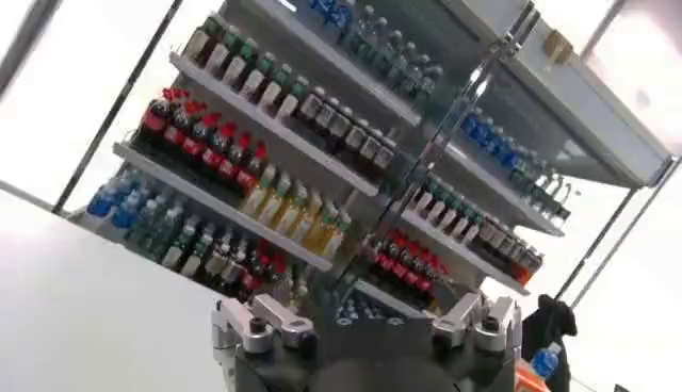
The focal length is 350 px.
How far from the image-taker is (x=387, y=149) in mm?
1462

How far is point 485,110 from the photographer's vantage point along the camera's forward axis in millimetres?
1780

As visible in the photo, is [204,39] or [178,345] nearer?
[178,345]

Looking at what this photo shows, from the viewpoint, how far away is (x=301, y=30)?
1.25m

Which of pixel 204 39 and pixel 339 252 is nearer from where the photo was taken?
pixel 204 39

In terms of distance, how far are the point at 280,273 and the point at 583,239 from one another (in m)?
2.12

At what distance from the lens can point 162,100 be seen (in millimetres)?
1222

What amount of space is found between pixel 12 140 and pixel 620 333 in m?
4.00

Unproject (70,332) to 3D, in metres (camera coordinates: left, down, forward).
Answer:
(0.274, 0.134, 0.352)

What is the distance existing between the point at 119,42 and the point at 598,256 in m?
3.28

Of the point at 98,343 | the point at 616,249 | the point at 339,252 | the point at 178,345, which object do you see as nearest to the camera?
the point at 98,343

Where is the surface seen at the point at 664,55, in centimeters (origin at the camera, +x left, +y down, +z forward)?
(-188.0, -84.5, 204.4)

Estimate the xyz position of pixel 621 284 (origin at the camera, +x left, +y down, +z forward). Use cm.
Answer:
(-207.9, 62.5, 258.9)

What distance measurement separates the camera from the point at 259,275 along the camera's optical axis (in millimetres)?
1366

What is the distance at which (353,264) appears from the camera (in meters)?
1.36

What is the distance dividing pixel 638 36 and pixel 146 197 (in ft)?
8.81

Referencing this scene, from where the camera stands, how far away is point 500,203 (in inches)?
71.87

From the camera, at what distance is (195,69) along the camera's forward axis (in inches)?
47.11

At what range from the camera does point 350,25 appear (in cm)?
136.1

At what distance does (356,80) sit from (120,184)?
962 millimetres

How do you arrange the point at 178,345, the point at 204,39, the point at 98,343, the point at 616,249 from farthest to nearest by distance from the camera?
the point at 616,249 → the point at 204,39 → the point at 178,345 → the point at 98,343

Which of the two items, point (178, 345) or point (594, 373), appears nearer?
point (178, 345)

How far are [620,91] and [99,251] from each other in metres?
2.63
